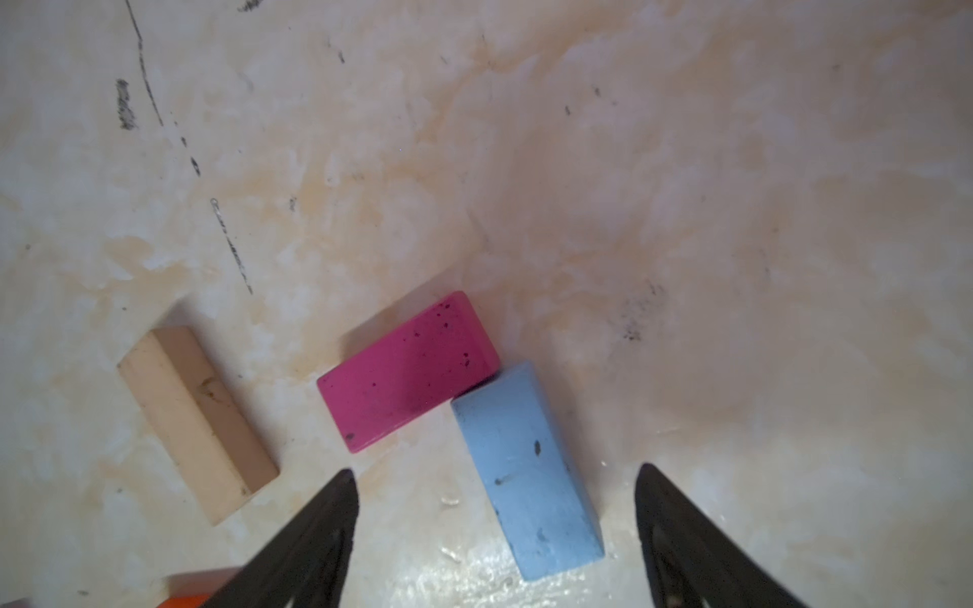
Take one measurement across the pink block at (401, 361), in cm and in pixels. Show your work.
True size: about 2.8 cm
Endpoints: (386, 335), (428, 409)
Size in the image = sqrt((428 - 386)^2 + (409 - 335)^2) = 85 px
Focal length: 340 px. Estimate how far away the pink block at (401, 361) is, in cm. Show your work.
Distance = focal length * true size / size in the image = 340 * 2.8 / 85 = 11.2 cm
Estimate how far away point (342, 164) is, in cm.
13.5
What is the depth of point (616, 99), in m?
0.115
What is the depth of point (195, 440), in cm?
13.5
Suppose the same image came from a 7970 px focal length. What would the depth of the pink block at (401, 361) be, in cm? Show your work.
Distance = focal length * true size / size in the image = 7970 * 2.8 / 85 = 262.5 cm
